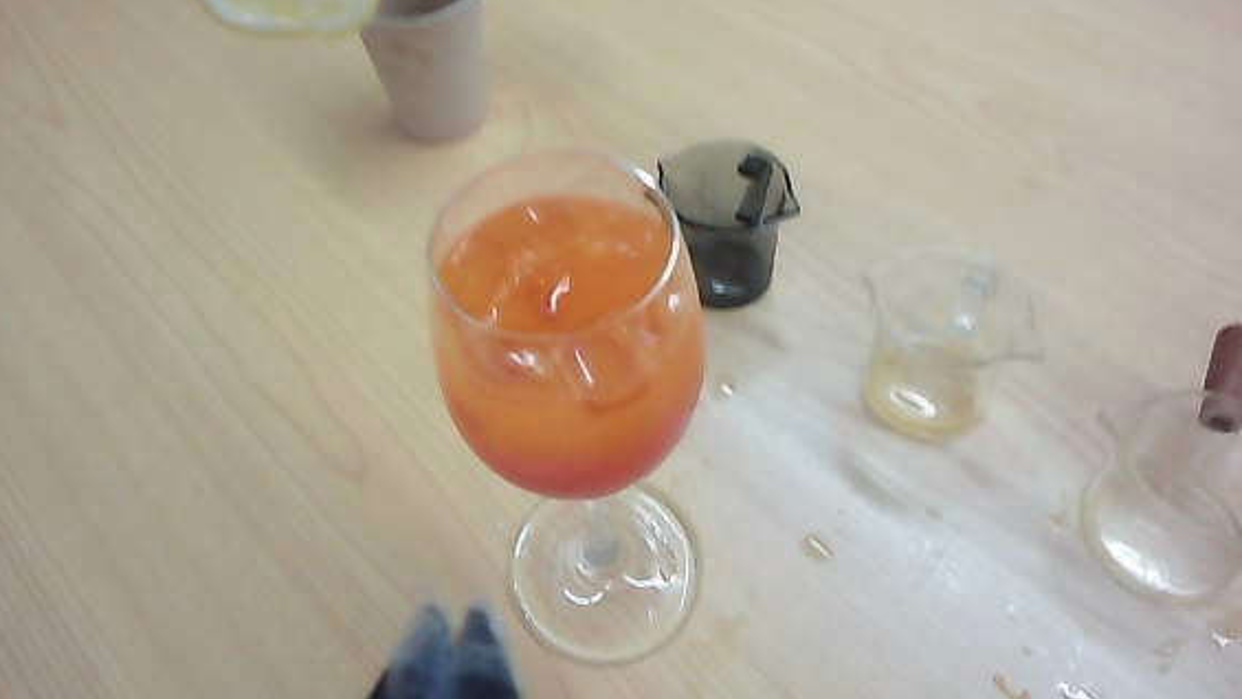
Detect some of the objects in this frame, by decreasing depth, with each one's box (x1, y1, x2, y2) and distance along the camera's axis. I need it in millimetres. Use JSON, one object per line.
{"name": "small glass pitcher", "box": [657, 138, 800, 308], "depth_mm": 493}
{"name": "small glass pitcher", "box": [864, 246, 1040, 440], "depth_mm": 463}
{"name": "small glass pitcher", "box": [1082, 389, 1242, 602], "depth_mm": 389}
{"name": "wine glass", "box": [429, 149, 703, 662], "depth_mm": 260}

